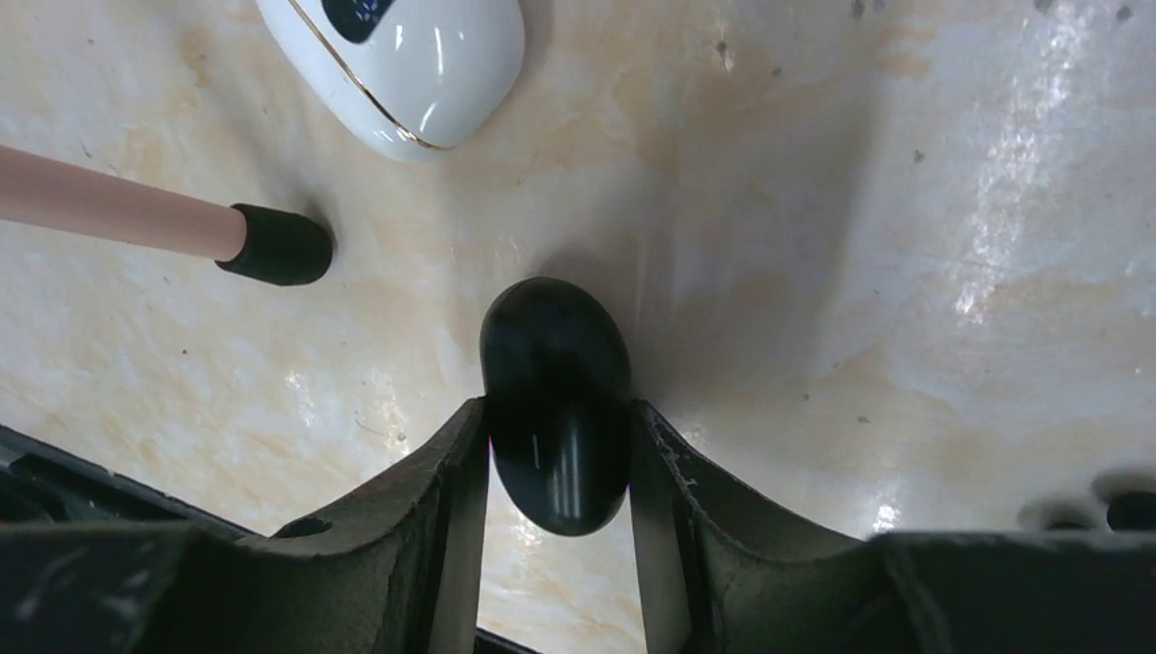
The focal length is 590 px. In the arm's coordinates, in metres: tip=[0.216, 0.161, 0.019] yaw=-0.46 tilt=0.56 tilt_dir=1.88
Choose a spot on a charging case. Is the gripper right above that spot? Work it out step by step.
Charging case: pixel (406, 61)
Spot straight below the gripper: (562, 412)
Gap right in the image ~ -0.022 m
Gap up in the image ~ 0.081 m
Image right, in the arm's axes = (cos(yaw), sin(yaw)) = (cos(-0.46), sin(-0.46)) = (0.896, -0.444)
Image up, in the arm's axes = (-sin(yaw), cos(yaw)) = (0.444, 0.896)
Move = gap right * image right + gap up * image up = -0.022 * (0.896, -0.444) + 0.081 * (0.444, 0.896) = (0.016, 0.082) m
New position = tip + move = (0.216, 0.161) + (0.016, 0.082) = (0.232, 0.243) m
Distance to move = sqrt(0.016**2 + 0.082**2) = 0.084 m
Lined up (within 0.02 m)? 0.084 >= 0.02, so no
